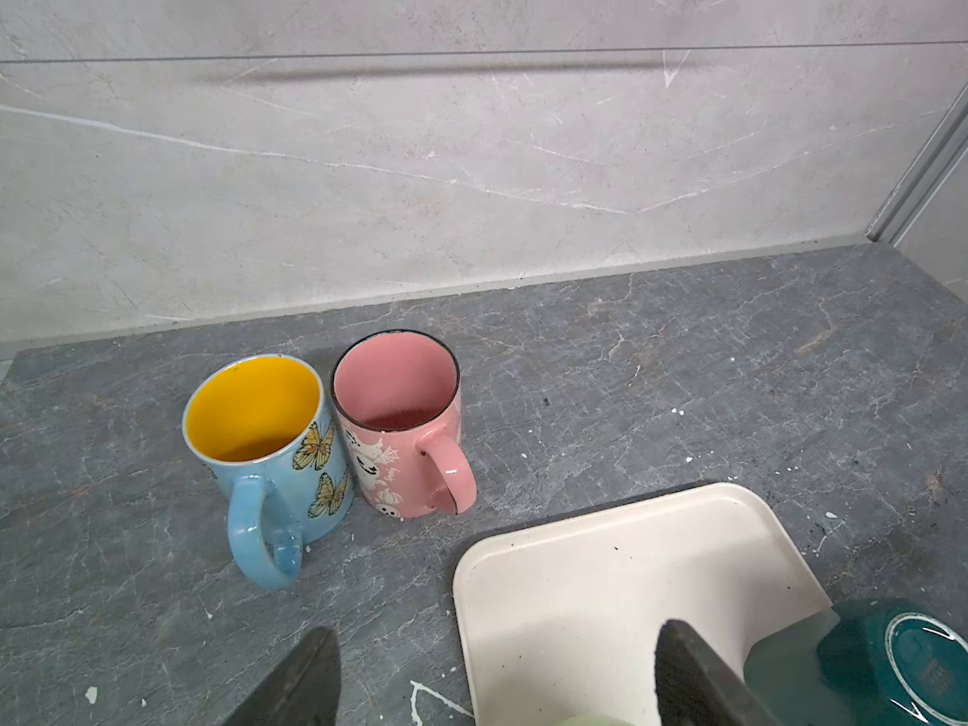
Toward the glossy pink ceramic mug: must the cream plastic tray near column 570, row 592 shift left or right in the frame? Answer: left
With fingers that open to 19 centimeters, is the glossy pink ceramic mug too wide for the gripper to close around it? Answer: no
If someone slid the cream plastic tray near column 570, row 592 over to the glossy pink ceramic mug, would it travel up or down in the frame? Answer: up
